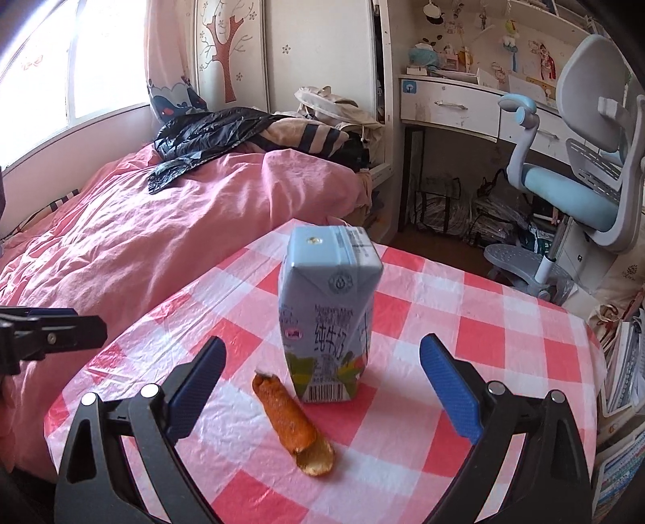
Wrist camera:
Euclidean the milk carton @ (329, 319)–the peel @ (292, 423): 0.085 m
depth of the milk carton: 0.129 m
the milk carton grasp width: 0.052 m
